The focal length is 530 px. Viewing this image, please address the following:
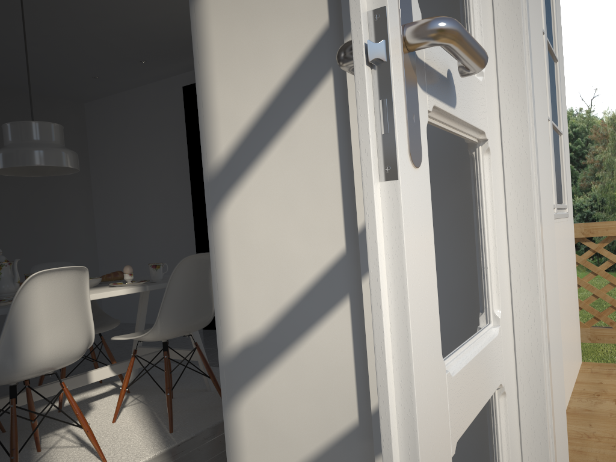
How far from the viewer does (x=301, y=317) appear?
1.43m

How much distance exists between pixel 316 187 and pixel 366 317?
14.1 inches

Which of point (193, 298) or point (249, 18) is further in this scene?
point (193, 298)

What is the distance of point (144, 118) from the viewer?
5.73 meters

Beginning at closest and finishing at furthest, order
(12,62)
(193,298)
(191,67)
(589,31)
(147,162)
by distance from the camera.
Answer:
(193,298) → (12,62) → (191,67) → (147,162) → (589,31)

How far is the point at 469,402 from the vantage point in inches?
29.9

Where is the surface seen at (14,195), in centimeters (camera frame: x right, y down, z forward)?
(-301, -58, 547)

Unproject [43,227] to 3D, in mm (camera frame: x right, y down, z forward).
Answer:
(-2842, -266, 5718)

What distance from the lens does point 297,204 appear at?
141cm

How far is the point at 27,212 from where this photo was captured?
18.3 ft

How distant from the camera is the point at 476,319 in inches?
45.3

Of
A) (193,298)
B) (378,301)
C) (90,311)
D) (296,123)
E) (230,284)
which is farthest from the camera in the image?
(193,298)

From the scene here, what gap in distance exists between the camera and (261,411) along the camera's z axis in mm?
1524

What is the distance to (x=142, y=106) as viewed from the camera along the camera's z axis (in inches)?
226

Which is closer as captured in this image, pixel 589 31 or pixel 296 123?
pixel 296 123

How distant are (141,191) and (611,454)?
16.3 ft

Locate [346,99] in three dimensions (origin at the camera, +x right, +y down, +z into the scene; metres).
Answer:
(0.10, -0.38, 1.32)

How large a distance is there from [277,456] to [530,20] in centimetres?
125

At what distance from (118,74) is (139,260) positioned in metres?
1.96

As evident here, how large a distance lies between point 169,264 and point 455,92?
521 cm

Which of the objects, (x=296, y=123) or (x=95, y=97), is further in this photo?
(x=95, y=97)

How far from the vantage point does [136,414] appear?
8.88 feet

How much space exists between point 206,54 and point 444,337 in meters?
1.03
